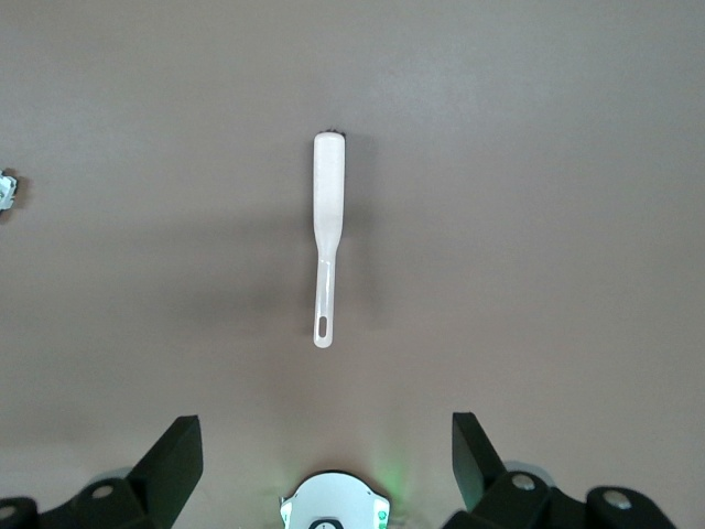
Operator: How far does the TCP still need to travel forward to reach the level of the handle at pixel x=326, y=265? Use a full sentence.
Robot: The approach depth from the fingertips to the handle at pixel x=326, y=265 is about 42.6cm.
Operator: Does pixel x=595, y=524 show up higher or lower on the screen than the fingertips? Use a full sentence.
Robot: In the photo, pixel x=595, y=524 appears lower than the fingertips.
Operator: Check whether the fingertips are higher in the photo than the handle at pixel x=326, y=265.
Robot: No.
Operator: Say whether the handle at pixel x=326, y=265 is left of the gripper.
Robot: Yes.
